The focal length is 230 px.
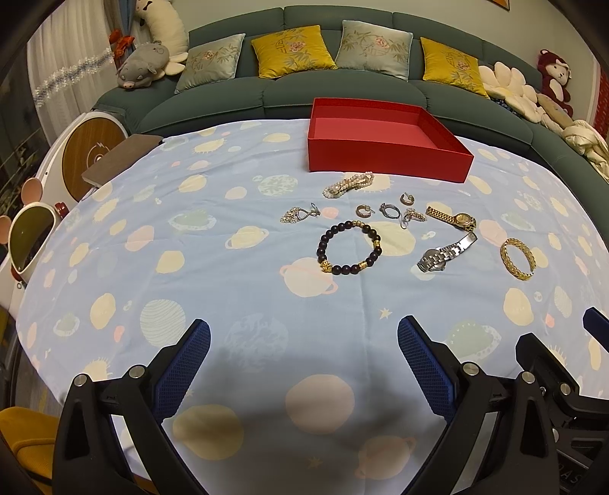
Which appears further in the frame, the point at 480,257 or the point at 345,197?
the point at 345,197

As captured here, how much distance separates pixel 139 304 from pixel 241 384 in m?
0.133

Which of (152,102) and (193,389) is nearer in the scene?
(193,389)

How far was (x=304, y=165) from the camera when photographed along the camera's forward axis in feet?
1.057

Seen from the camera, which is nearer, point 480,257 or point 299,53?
point 480,257

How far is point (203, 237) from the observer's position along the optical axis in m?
0.241

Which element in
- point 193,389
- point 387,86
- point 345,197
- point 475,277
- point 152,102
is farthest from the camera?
point 152,102

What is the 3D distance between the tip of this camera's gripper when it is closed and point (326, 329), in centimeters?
4.9

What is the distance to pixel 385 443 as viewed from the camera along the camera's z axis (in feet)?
0.371

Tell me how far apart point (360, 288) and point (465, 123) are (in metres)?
1.046

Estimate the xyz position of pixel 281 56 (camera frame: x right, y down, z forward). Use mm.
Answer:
(-132, -1058, 915)

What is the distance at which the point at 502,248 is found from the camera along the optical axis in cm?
20.7

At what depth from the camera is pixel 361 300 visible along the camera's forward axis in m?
0.186

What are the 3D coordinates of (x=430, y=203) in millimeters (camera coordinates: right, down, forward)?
(154, -65, 259)

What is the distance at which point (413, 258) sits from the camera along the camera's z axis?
209 millimetres

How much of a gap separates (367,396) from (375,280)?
0.319ft

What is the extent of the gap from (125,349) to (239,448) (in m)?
0.136

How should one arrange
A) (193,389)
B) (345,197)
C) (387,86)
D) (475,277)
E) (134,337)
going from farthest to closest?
1. (387,86)
2. (345,197)
3. (475,277)
4. (134,337)
5. (193,389)

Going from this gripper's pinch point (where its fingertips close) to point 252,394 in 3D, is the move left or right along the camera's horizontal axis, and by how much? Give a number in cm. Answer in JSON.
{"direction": "left", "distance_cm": 3.7}

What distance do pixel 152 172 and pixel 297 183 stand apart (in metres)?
0.296

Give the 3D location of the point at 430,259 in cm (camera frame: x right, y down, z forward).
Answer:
(11.8, 0.3, 20.2)

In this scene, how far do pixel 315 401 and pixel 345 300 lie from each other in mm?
83

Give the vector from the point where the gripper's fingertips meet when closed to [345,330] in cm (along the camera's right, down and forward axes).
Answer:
(3.0, 2.2, 4.0)

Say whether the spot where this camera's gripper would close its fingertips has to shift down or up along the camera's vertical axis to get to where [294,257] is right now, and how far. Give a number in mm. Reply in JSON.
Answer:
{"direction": "up", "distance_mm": 33}

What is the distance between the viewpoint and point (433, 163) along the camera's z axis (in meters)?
0.271

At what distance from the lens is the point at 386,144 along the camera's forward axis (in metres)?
0.261

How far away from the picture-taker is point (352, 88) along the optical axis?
78.4cm
